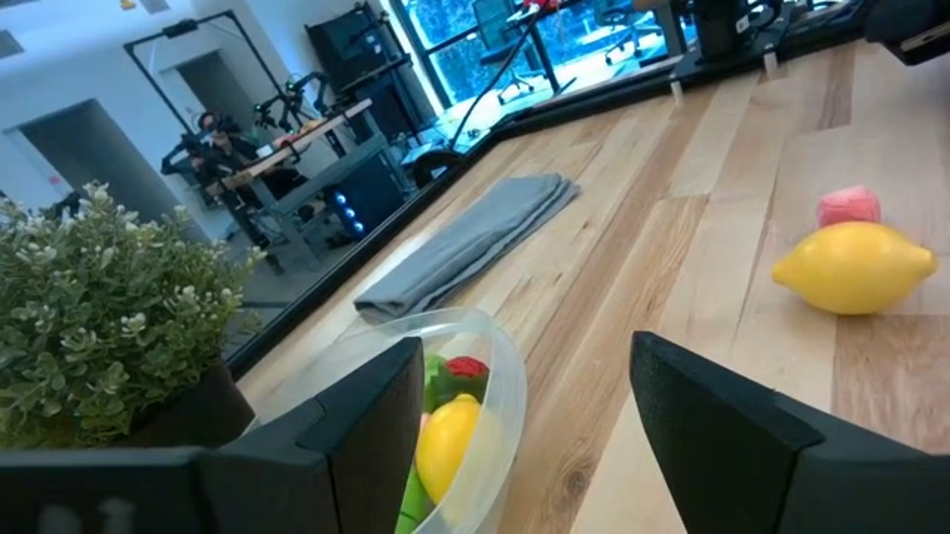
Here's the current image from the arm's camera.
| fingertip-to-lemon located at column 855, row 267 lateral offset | 162 mm to the right |
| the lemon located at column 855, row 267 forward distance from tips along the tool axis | 111 mm |
